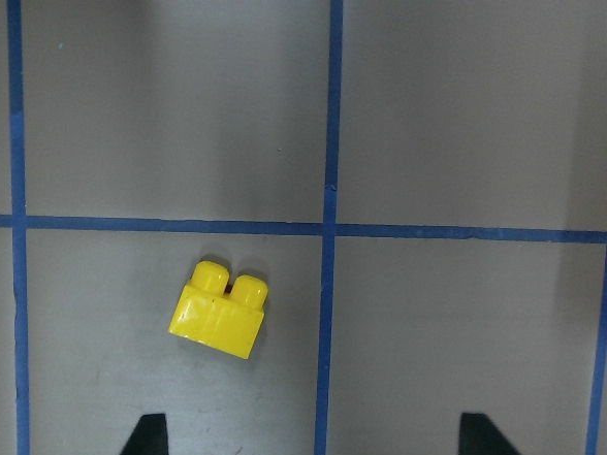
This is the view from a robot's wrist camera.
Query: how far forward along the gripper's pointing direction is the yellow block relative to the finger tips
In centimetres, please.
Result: 19
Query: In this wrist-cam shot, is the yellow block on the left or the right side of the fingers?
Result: left
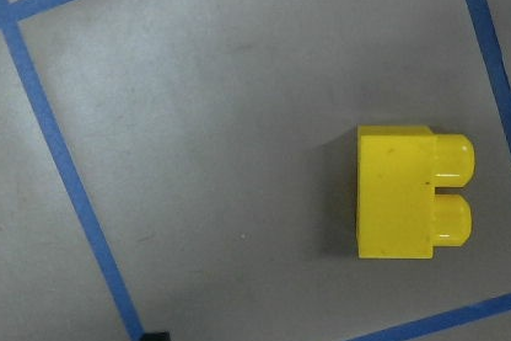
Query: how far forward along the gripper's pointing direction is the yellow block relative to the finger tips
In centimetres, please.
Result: 12
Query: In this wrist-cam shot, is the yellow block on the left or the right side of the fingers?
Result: right
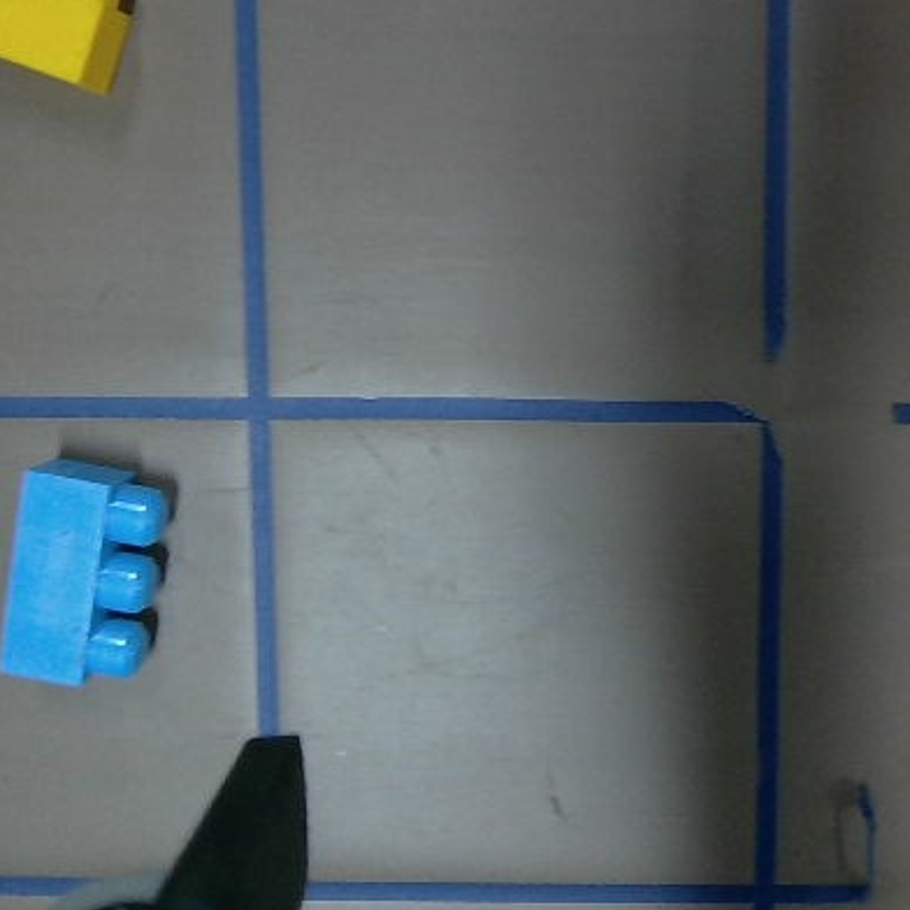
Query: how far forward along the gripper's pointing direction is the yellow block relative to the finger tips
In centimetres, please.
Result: 31
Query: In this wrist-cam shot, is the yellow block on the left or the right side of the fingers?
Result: left
